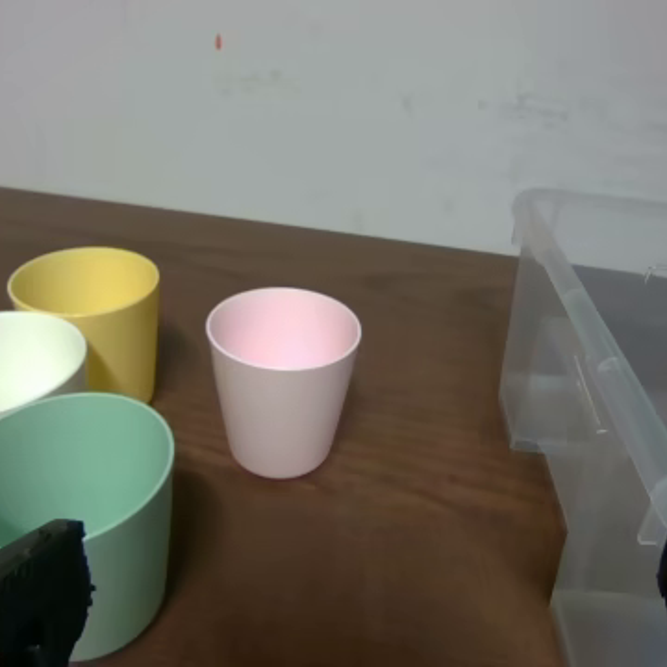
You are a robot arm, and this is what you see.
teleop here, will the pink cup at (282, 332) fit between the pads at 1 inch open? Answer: no
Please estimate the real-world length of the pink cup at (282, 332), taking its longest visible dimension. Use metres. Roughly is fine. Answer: approx. 0.10 metres
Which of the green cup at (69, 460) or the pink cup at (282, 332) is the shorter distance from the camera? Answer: the green cup
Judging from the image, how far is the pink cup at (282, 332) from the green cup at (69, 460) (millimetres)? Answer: approx. 130 millimetres
